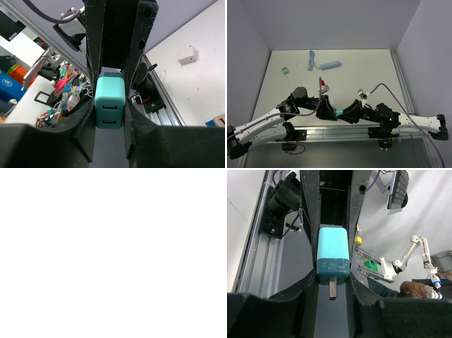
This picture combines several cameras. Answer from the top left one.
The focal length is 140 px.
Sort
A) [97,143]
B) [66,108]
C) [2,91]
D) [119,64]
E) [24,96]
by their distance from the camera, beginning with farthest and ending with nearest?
[24,96] > [2,91] > [66,108] > [97,143] > [119,64]

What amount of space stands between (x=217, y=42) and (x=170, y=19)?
0.275 meters

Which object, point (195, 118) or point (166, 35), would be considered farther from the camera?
point (166, 35)

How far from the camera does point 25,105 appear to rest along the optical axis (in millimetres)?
2131

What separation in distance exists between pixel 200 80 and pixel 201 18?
37.4cm

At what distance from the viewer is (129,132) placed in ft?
0.321

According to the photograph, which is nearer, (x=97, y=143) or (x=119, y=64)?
(x=119, y=64)

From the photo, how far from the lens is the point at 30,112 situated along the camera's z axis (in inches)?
77.29

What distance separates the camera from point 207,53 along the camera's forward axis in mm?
475

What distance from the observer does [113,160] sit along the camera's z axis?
1.478 ft

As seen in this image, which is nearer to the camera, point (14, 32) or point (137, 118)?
point (137, 118)

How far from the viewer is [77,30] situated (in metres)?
0.380

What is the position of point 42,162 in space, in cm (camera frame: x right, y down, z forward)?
(-2.5, 2.7, 4.6)

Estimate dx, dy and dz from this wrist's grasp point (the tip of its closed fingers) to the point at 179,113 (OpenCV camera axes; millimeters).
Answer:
(194, 72, 253)

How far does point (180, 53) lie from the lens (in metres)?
0.525

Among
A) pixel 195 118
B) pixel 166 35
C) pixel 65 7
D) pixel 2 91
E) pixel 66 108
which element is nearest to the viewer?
pixel 195 118

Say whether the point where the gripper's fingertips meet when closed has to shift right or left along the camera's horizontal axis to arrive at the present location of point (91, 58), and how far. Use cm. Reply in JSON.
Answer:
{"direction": "left", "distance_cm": 2.1}

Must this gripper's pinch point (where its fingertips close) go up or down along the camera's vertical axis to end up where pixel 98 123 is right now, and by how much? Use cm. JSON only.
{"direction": "down", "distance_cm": 1.9}

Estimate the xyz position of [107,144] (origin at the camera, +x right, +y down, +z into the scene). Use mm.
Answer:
(-29, 229, 514)

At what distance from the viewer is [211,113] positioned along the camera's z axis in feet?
1.128

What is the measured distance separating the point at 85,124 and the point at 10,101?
106.69 inches

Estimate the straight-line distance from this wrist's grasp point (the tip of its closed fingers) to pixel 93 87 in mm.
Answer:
24

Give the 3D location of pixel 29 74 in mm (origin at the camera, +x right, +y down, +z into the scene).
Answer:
(-469, -48, 747)

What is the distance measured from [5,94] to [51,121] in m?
1.647

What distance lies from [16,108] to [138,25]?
2603mm

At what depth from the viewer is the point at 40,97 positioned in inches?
76.63

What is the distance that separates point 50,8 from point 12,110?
7.066 feet
